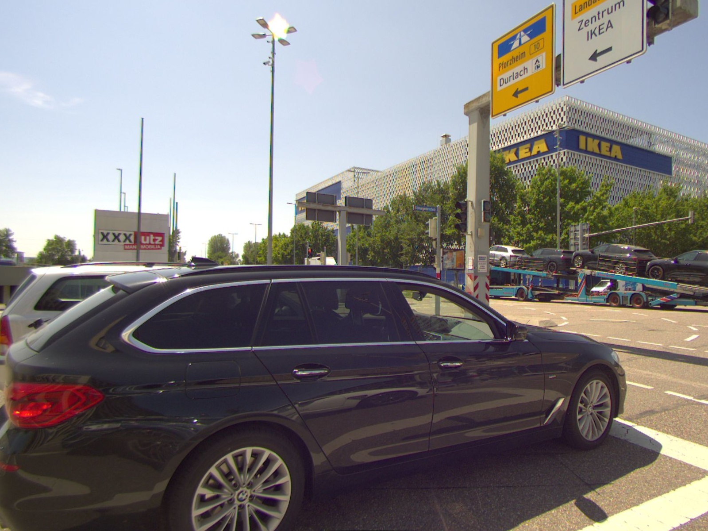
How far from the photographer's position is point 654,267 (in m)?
21.2

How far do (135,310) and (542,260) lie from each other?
96.8 ft

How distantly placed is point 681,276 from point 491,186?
4133cm

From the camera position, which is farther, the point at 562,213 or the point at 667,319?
the point at 562,213

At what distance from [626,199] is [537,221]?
1403cm

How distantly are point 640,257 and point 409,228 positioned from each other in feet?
169

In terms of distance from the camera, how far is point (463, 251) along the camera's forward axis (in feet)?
37.5

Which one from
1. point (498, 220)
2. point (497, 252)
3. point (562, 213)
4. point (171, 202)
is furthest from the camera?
point (498, 220)

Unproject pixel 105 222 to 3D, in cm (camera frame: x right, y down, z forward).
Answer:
(-1845, -309, 3329)

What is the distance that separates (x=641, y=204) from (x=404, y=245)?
3343cm

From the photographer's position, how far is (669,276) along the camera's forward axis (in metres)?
21.3

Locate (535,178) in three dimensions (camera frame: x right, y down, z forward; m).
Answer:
(23.84, -10.88, 56.23)

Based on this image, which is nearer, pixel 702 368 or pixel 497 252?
pixel 702 368

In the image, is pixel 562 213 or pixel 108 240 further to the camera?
pixel 562 213

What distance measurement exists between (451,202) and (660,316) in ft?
174

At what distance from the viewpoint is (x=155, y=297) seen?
231cm

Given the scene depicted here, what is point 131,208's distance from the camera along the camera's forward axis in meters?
33.9

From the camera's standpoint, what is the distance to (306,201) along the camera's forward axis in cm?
2737

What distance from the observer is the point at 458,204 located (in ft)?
36.7

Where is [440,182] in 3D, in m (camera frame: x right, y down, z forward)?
(14.96, -13.73, 74.31)

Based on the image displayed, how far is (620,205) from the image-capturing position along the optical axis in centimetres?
5458

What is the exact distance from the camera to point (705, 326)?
38.4 ft

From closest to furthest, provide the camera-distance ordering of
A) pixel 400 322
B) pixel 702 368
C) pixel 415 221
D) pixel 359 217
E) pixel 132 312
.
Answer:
pixel 132 312 < pixel 400 322 < pixel 702 368 < pixel 359 217 < pixel 415 221
